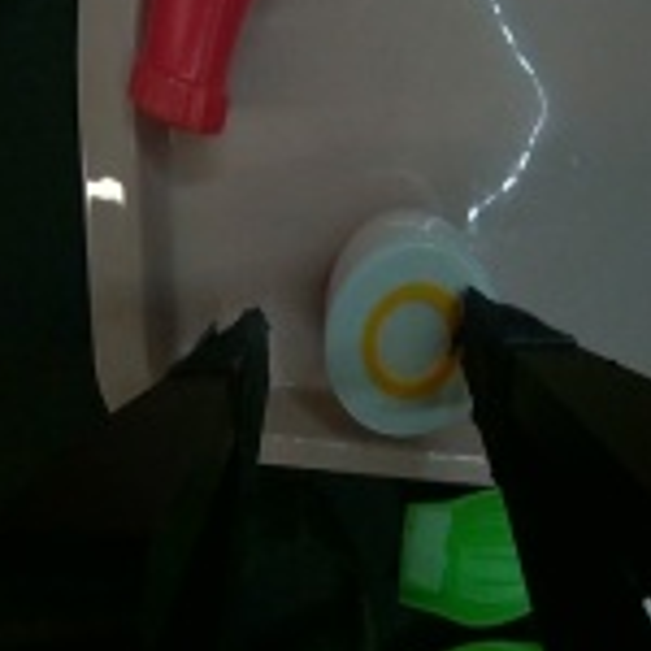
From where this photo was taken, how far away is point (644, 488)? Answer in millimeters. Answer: about 78 mm
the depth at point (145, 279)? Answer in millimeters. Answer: about 162 mm
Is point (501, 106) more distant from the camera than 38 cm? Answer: no
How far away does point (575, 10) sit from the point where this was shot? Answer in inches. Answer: about 6.5 in
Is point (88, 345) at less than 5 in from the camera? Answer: no
